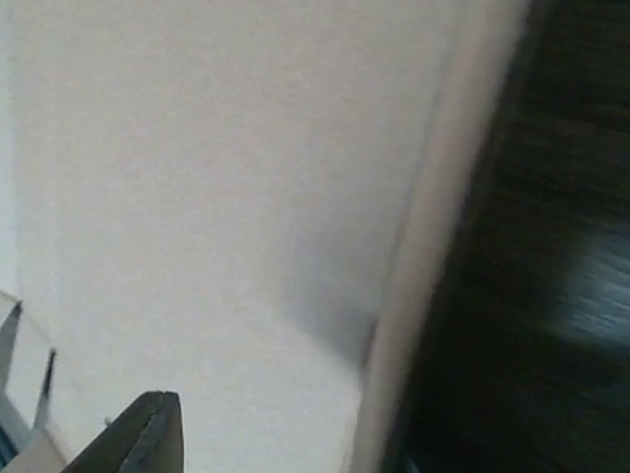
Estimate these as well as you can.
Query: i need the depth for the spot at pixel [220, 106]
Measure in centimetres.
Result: 11.5 centimetres
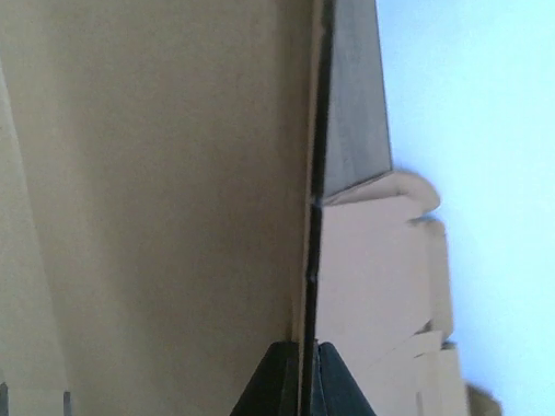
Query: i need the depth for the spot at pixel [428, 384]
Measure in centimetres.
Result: 50.0 centimetres
